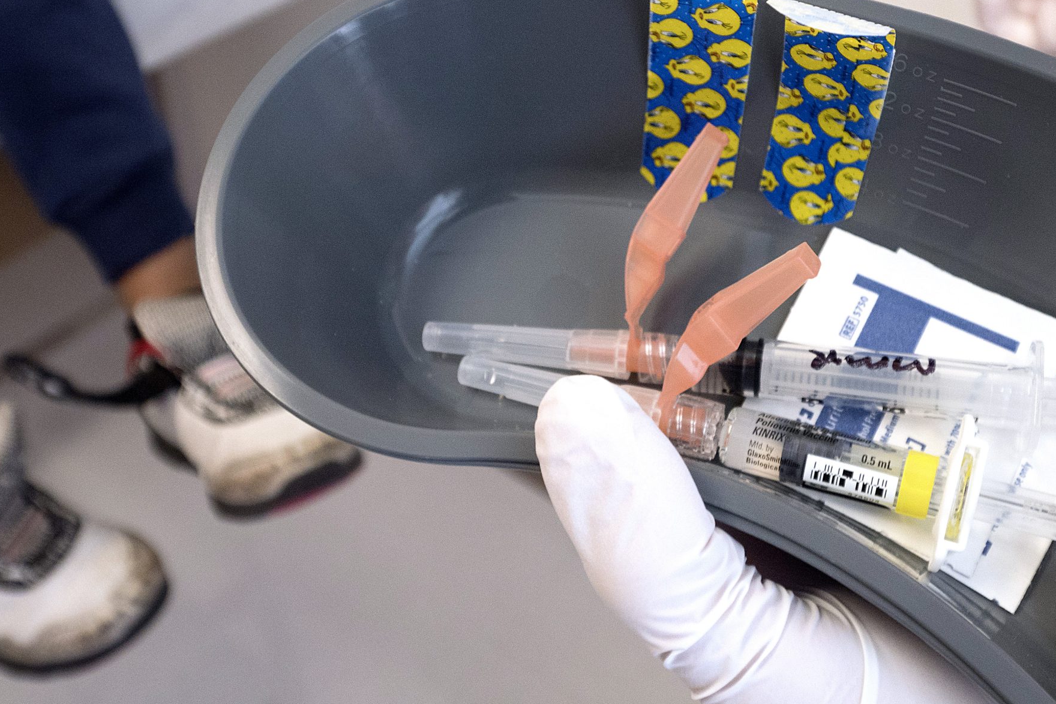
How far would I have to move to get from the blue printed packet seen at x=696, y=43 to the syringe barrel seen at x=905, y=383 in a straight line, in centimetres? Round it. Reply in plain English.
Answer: Estimated: 7 cm.
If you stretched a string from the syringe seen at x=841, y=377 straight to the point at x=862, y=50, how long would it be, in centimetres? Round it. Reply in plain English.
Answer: I get 6 cm.
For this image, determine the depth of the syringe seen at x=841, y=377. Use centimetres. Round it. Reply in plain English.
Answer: About 23 cm from the camera.
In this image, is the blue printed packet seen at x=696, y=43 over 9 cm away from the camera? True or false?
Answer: True.
